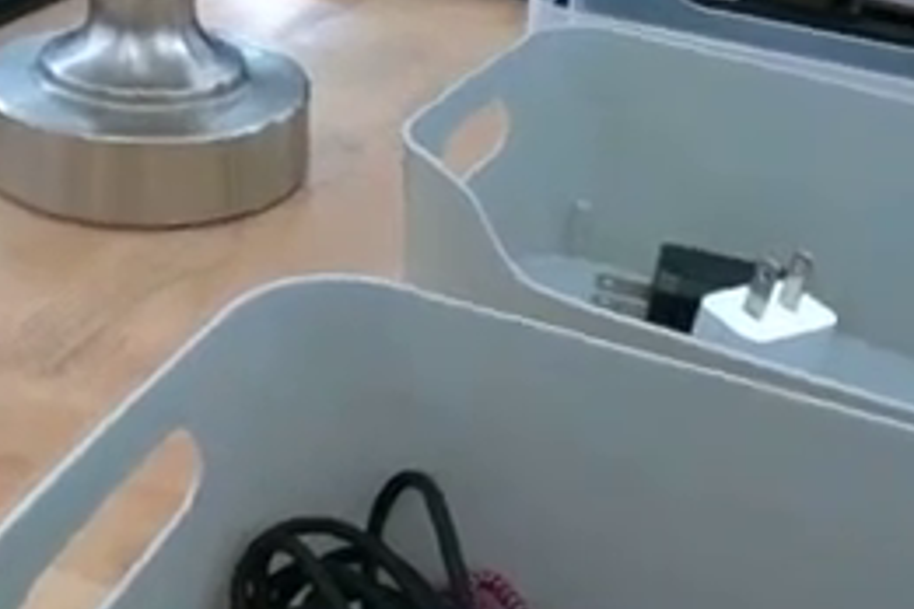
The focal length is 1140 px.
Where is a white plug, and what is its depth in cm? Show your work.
Position in the image: (761, 320)
Endpoints: (726, 291), (834, 321)
Apparent span = √((834 − 726)² + (321 − 291)²) = 112 px
Real span ≈ 2.9 cm
Depth = focal length × real span ÷ apparent span = 1140 × 2.9 ÷ 112 = 29.5 cm
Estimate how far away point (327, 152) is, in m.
0.455
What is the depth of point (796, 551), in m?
0.212
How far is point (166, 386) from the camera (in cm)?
18.9
